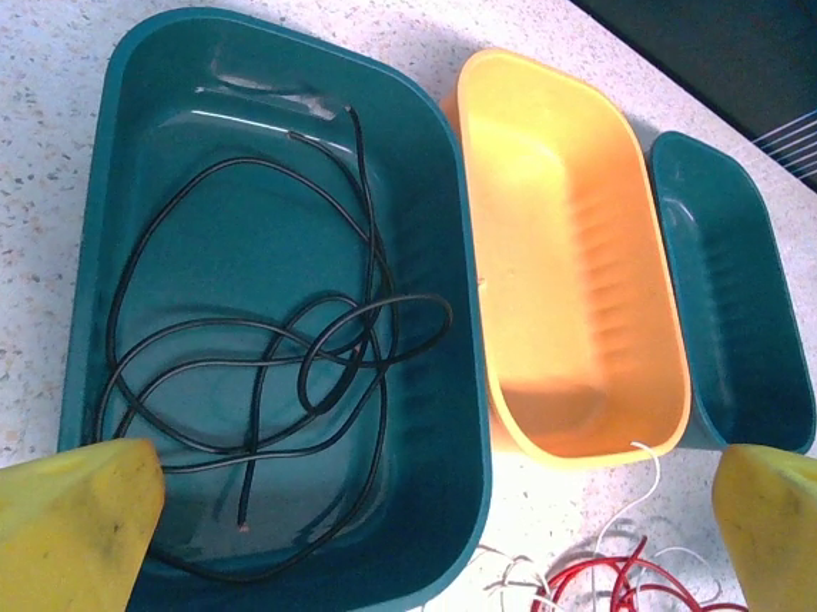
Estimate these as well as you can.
Which direction, right or left, gets the orange bin located at (585, 348) over to the dark teal tray located at (204, 83)? Answer: Left
In this photo, would you say the orange bin located at (585, 348) is down or up from the dark teal tray located at (204, 83)? Answer: Down
Looking at the dark teal tray located at (204, 83), would the orange bin located at (585, 348) have to come closer to the camera or go farther from it to end up there? Answer: Closer
